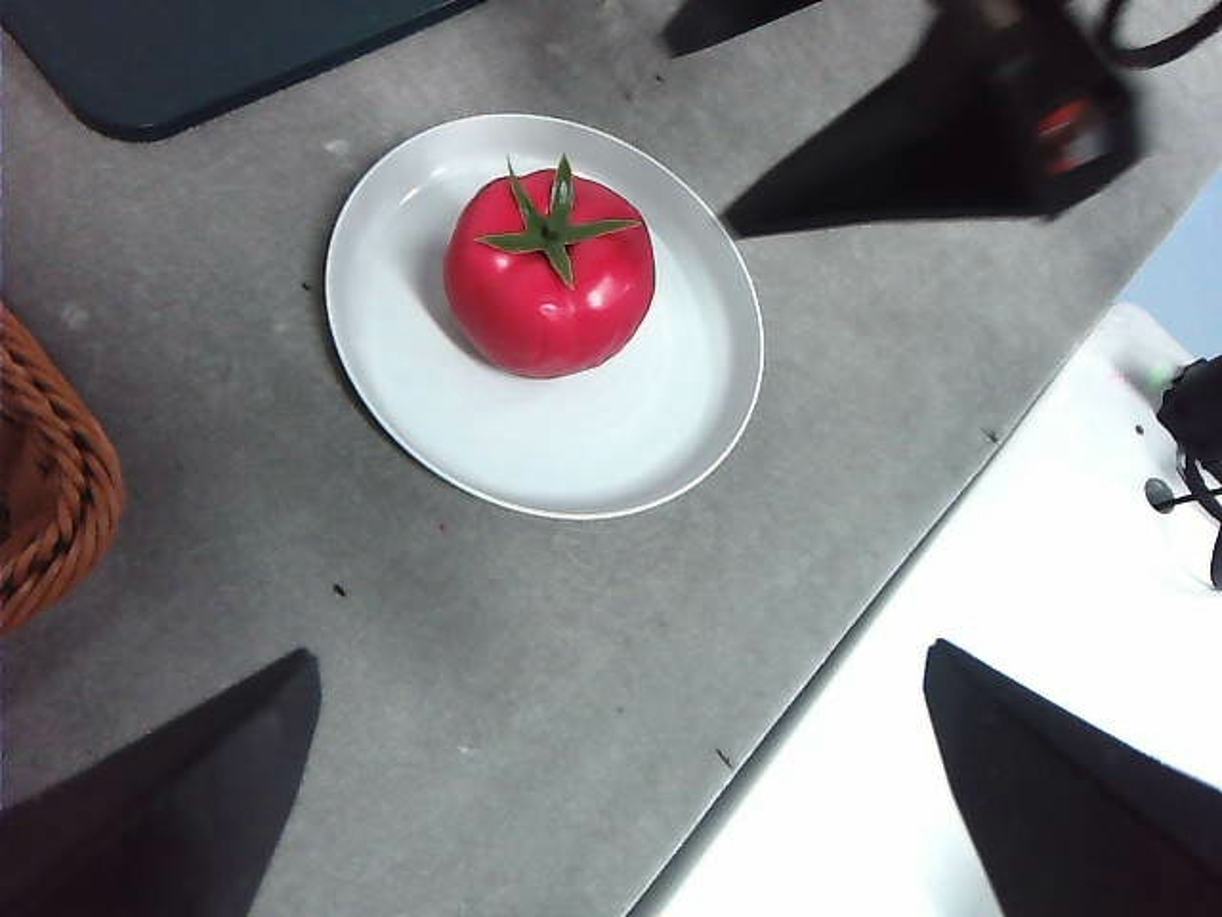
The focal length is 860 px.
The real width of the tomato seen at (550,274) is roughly 3.0 inches.
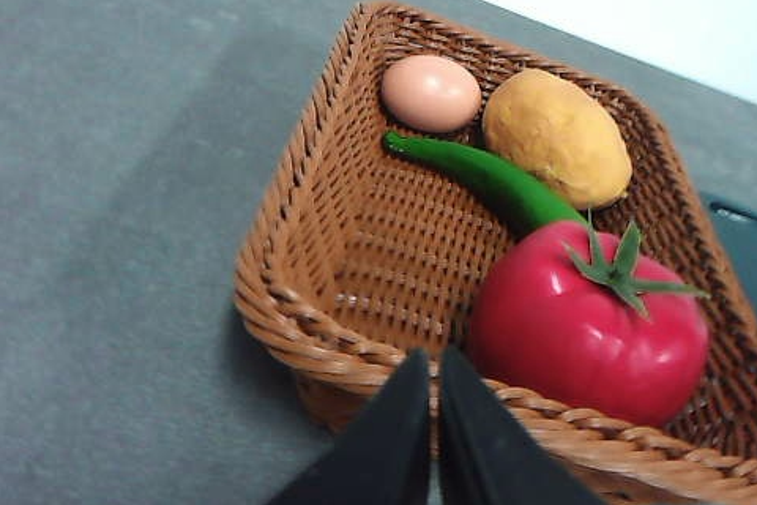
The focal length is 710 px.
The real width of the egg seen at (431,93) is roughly 2.3 inches.
